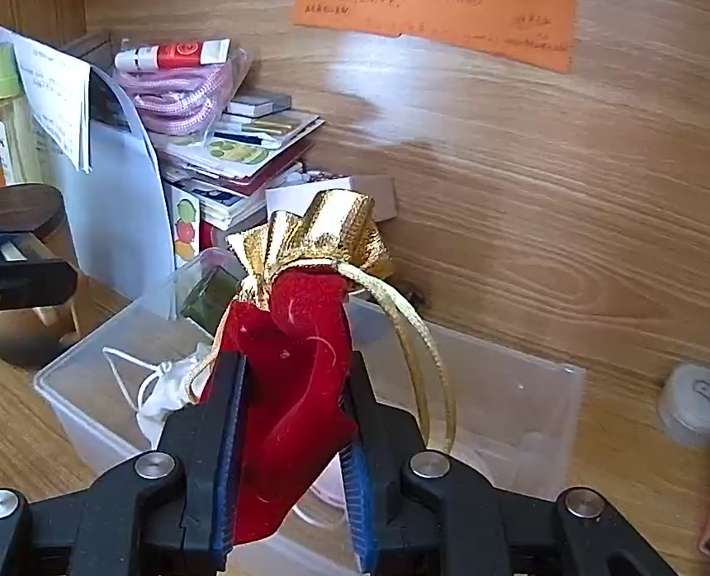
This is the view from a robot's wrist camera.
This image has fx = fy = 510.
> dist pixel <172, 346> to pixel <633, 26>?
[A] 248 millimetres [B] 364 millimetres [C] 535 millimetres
[B] 364 millimetres
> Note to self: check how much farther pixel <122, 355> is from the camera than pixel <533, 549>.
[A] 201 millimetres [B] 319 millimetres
[A] 201 millimetres
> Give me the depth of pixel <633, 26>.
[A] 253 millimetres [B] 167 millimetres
[A] 253 millimetres
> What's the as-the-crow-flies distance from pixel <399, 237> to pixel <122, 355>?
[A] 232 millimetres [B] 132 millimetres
[A] 232 millimetres
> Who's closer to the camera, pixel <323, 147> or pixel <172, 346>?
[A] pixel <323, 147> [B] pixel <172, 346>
[B] pixel <172, 346>
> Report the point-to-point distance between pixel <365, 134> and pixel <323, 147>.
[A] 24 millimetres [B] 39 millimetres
[B] 39 millimetres
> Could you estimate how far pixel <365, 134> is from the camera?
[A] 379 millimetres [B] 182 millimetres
[A] 379 millimetres
